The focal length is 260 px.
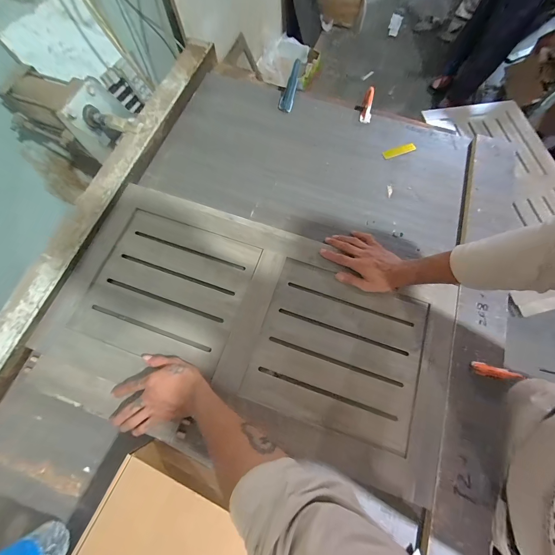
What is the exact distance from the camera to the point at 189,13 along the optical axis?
4.562 feet

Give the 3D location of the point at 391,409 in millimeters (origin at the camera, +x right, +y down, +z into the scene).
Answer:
(203, 235, 460)

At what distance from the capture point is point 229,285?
1.743 feet

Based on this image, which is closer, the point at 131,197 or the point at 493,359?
the point at 493,359

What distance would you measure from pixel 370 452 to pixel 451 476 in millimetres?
135

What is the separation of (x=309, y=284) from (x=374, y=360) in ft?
0.625

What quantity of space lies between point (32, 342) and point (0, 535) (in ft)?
0.960

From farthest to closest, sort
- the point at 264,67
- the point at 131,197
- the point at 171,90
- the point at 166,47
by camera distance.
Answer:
the point at 264,67 → the point at 166,47 → the point at 171,90 → the point at 131,197

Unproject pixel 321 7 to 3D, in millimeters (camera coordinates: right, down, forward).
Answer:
(342, -2101, 2013)

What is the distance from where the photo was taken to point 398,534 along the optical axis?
41.9cm

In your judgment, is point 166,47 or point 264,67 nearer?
point 166,47

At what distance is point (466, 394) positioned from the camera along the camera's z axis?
1.516ft

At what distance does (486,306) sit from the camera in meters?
0.513

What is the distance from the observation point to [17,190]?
2.753 feet

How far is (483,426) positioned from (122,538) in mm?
588

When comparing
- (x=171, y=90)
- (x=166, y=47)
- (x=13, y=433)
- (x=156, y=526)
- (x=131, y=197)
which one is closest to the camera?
(x=156, y=526)

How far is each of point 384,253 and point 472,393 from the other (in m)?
0.294

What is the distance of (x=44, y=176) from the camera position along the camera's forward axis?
0.879 metres

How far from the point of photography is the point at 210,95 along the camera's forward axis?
2.401ft

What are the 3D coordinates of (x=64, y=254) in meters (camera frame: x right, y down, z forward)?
(-0.448, -0.049, 0.545)

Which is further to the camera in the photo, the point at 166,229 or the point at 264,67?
the point at 264,67

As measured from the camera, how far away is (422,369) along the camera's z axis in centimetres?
48.1

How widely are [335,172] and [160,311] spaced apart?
0.508 metres
